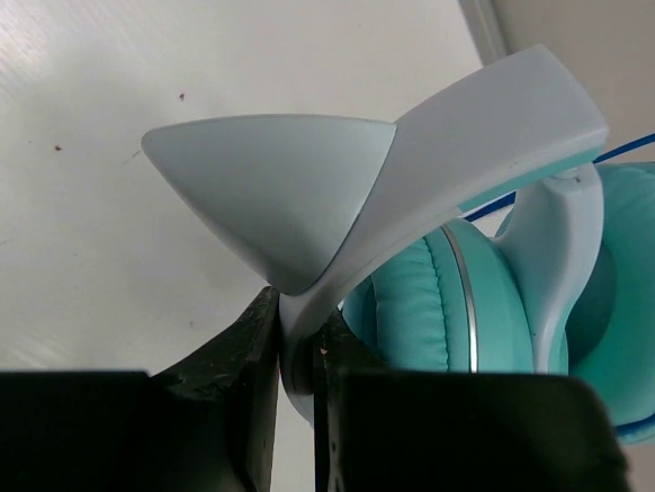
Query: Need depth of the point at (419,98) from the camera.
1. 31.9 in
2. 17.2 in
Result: 2
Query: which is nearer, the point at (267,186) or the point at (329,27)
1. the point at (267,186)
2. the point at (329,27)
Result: 1
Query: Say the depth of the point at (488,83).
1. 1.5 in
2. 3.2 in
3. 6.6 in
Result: 2
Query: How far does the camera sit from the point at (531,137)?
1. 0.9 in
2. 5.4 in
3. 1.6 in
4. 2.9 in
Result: 4
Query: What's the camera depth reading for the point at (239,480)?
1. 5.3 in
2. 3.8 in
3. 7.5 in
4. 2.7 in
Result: 4
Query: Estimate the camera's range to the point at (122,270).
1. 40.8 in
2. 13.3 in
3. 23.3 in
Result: 2
